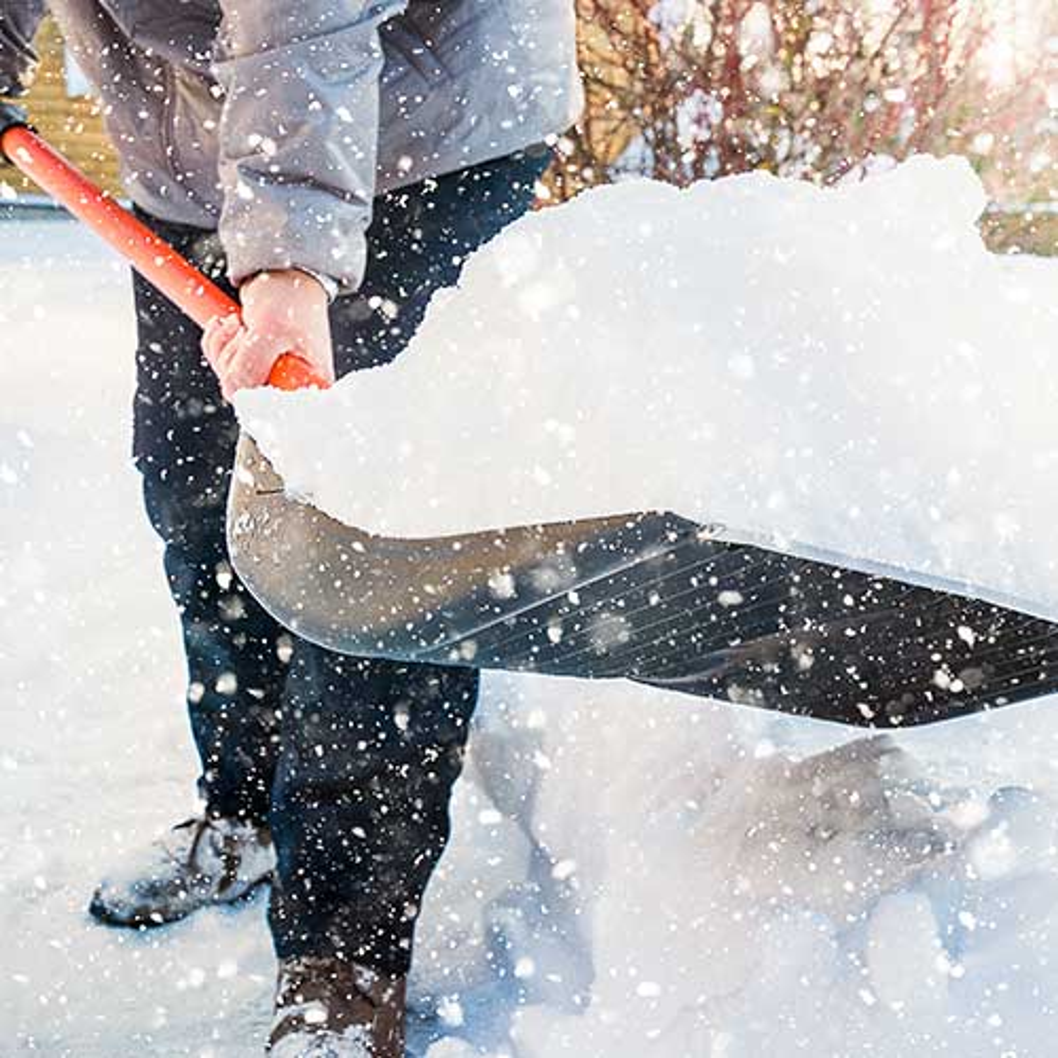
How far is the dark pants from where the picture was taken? The dark pants have a depth from the camera of 2.43 m.
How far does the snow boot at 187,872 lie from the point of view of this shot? The snow boot at 187,872 appears at a camera distance of 2.77 m.
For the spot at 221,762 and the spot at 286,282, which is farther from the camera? Between the spot at 221,762 and the spot at 286,282, the more distant from the lens is the spot at 221,762.
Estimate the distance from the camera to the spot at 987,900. The spot at 987,900 appears at a camera distance of 2.38 m.
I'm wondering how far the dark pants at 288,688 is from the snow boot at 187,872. In the real scene, the snow boot at 187,872 and the dark pants at 288,688 are separated by 0.44 m, point to point.
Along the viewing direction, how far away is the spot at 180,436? The spot at 180,436 sits 2.67 m from the camera.
